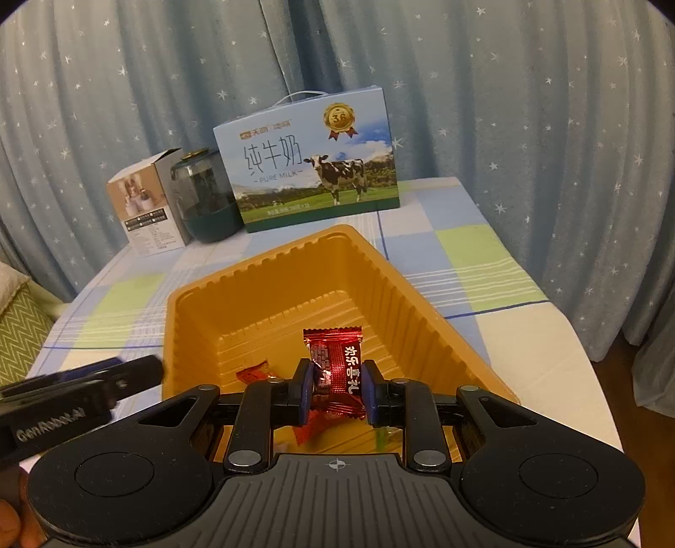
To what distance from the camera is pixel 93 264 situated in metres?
0.952

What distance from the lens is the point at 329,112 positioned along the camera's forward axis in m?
0.421

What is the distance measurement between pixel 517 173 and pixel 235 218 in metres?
0.634

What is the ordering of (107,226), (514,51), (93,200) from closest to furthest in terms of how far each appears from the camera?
(514,51)
(93,200)
(107,226)

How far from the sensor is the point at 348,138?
1.457 feet

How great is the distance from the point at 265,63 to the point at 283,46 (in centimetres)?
5.0

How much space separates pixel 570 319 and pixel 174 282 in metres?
1.223

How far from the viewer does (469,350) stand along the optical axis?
0.190 m

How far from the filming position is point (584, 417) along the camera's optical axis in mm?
181

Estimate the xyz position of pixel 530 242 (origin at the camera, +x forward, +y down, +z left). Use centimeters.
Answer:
(72.9, -13.5, -52.5)

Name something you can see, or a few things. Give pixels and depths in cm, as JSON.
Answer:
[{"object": "orange plastic tray", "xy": [253, 270], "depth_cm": 32.8}, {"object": "dark green jar", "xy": [207, 202], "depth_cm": 51.7}, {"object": "dark red wrapped candy", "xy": [338, 358], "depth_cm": 14.6}, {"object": "small white box", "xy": [148, 211], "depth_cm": 52.6}, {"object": "blue milk carton", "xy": [312, 169], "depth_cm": 47.8}]

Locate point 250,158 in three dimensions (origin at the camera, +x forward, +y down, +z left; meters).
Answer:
(0.467, -0.217, 0.137)

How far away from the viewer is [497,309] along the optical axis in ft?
0.965

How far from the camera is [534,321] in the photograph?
0.271 metres

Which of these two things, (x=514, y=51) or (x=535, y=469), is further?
(x=514, y=51)

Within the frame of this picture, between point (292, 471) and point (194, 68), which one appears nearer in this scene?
point (292, 471)

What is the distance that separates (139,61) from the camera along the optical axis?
50.4 centimetres

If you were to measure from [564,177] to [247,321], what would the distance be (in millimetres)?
881
